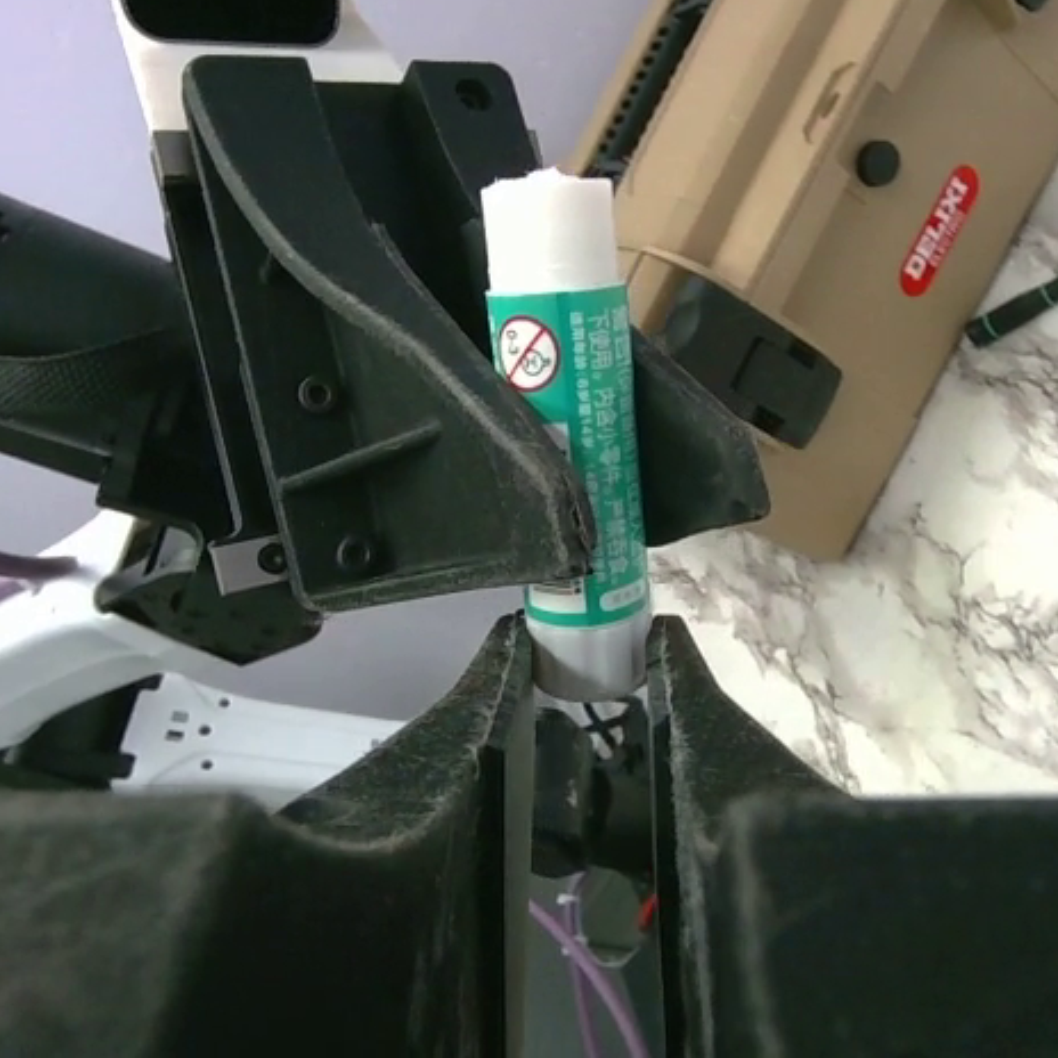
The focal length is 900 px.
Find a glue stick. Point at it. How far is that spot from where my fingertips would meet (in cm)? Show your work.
Where the fingertips would meet: at (605, 634), depth ≈ 14.9 cm
Glue stick: at (555, 299), depth ≈ 11.8 cm
Ahead = object depth - fingertip depth = 11.8 - 14.9 = -3.1 cm
Right of the fingertips ≈ -0.5 cm
Down from the fingertips ≈ -4.8 cm
Straight-line distance = sqrt(ahead^2 + right^2 + down^2) = sqrt((-3.1)^2 + (-0.5)^2 + (-4.8)^2) = 5.7 cm
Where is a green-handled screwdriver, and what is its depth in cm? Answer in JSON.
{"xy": [986, 329], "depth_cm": 53.1}
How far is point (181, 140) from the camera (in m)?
0.17
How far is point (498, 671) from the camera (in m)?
0.12
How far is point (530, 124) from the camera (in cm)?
65.1
